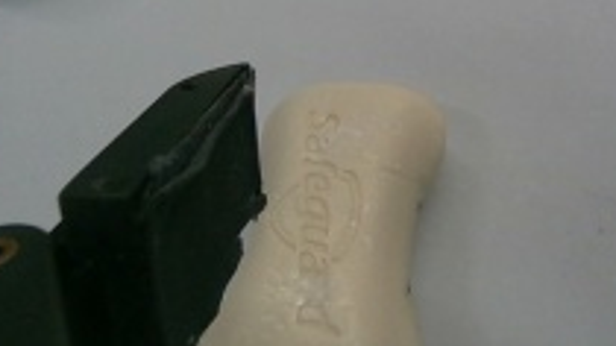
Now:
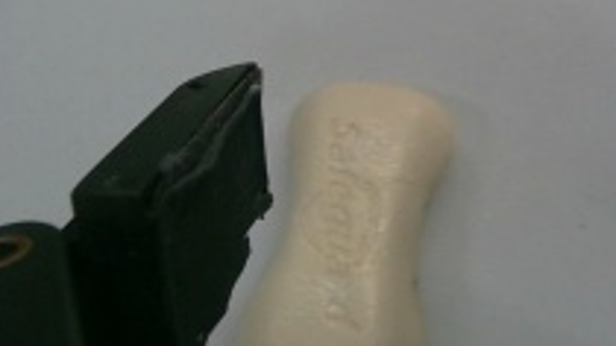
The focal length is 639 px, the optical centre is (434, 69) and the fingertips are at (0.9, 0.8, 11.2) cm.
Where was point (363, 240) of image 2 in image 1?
[343, 233]
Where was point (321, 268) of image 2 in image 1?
[295, 266]
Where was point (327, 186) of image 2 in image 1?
[303, 178]
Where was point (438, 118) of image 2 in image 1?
[428, 112]
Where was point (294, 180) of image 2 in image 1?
[272, 175]
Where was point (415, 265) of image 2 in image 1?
[408, 271]
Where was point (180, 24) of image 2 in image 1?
[155, 54]
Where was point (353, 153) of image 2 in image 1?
[332, 144]
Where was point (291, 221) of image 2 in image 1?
[263, 218]
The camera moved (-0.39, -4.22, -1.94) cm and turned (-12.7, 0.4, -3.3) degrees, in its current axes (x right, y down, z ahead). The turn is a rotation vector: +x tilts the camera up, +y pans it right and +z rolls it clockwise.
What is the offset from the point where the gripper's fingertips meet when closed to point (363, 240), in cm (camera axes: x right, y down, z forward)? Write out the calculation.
In image 1: (343, 233)
Lens distortion: small
Corrected for the turn = (343, 233) rotated by (12.7, -0.4, 3.3) degrees = (336, 83)
Shift in y = 83 - 240 = -157 px
Pixels from centre = 83 - 69 = 14 px
Depth = (focal length * move down - pixels from centre * move ahead) / shift = (639 * (-4.22) - 14 * (-1.94)) / (-157) = (-2696.58 - (-27.16)) / (-157) = -2669.42 / (-157) = 17.0 cm
Right of the camera = (x - centre x) * depth / focal length = (363 - 434) * 17.0 / 639 = -1.9 cm
Down from the camera = (y - centre y) * depth / focal length = (240 - 69) * 17.0 / 639 = 4.5 cm
Offset = (right, down, depth) - fingertips = (-1.9, 4.5, 17.0) - (0.9, 0.8, 11.2) = (-2.8, 3.7, 5.8) cm
Between the fingers? no
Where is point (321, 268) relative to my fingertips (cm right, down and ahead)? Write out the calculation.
In image 1: (295, 266)
Lens distortion: small
Corrected for the turn = (295, 266) rotated by (12.7, -0.4, 3.3) degrees = (289, 111)
Shift in y = 111 - 268 = -157 px
Pixels from centre = 111 - 69 = 42 px
Depth = (focal length * move down - pixels from centre * move ahead) / shift = (639 * (-4.22) - 42 * (-1.94)) / (-157) = (-2696.58 - (-81.48)) / (-157) = -2615.1 / (-157) = 16.7 cm
Right of the camera = (x - centre x) * depth / focal length = (321 - 434) * 16.7 / 639 = -3.0 cm
Down from the camera = (y - centre y) * depth / focal length = (268 - 69) * 16.7 / 639 = 5.2 cm
Offset = (right, down, depth) - fingertips = (-3.0, 5.2, 16.7) - (0.9, 0.8, 11.2) = (-3.9, 4.4, 5.5) cm
Between the fingers? no
